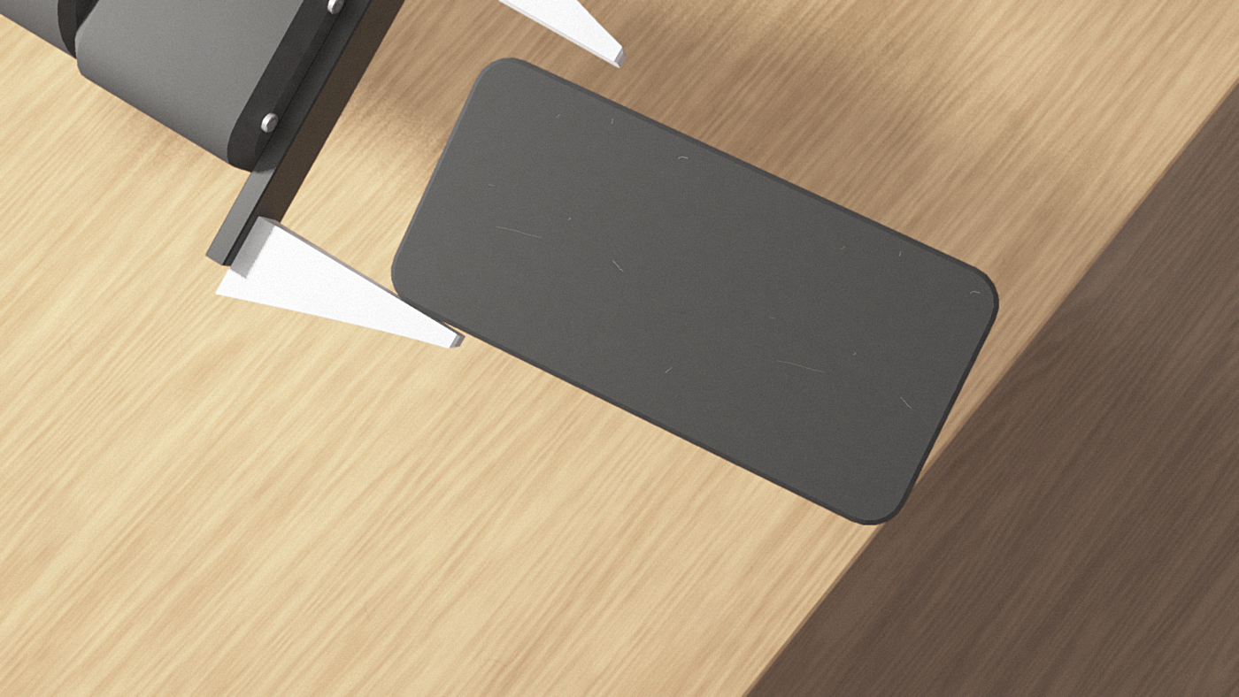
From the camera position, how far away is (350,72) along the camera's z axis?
1.145 feet

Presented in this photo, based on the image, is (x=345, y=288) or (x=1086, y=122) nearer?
(x=345, y=288)

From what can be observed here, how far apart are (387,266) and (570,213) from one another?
35.3 cm

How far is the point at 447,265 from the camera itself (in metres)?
0.34

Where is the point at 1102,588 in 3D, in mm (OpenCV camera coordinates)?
(520, 259, 1432)

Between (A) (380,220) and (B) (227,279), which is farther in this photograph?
(A) (380,220)

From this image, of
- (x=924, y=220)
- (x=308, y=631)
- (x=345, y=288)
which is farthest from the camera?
(x=924, y=220)

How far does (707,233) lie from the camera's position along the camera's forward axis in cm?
33.1

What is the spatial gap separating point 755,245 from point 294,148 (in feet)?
0.40

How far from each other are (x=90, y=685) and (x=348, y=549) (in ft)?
0.44

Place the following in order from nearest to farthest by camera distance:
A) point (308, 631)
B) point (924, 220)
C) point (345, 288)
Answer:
point (345, 288)
point (308, 631)
point (924, 220)

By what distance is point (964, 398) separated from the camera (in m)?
0.66

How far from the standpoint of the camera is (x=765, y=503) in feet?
2.11

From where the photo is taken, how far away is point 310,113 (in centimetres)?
34.0

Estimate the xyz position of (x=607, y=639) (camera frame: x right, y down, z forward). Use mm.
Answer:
(-6, 138, 630)

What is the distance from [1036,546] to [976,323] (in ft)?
3.93

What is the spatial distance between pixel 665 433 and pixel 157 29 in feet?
1.21

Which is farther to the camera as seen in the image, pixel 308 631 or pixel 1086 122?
pixel 1086 122

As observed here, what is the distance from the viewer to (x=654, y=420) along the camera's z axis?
33.3cm

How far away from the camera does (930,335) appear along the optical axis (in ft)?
1.06

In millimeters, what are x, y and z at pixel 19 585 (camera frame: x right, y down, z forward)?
(-288, 114, 638)

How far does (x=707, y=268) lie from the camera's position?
13.04 inches

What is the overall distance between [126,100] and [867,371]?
200 mm
